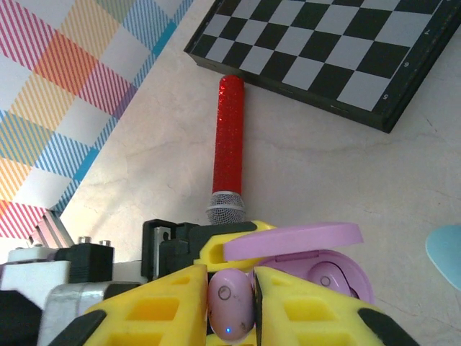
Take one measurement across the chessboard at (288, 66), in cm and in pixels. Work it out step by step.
Physical span ≈ 33.3 cm
Edge pixels: (203, 66), (431, 66)
Span in the image = 431 - 203 = 228 px
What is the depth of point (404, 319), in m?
0.262
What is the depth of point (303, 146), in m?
0.368
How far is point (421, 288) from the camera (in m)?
0.262
